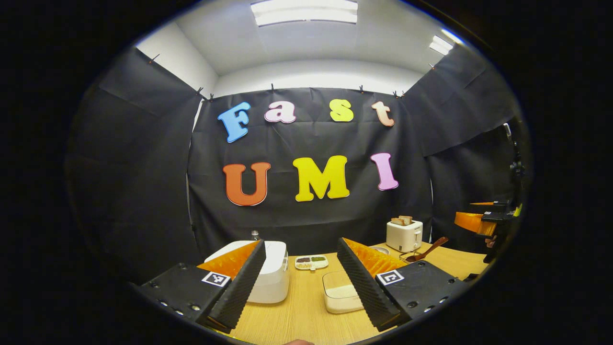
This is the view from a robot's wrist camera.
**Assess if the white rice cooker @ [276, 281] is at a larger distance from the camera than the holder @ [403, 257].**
no

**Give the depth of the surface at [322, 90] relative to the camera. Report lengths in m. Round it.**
around 1.11 m

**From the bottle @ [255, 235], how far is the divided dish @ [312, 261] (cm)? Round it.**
around 32 cm

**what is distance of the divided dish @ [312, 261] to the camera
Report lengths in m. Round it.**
around 0.66 m

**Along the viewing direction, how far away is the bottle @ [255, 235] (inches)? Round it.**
around 23 in

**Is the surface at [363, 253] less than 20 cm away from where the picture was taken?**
yes

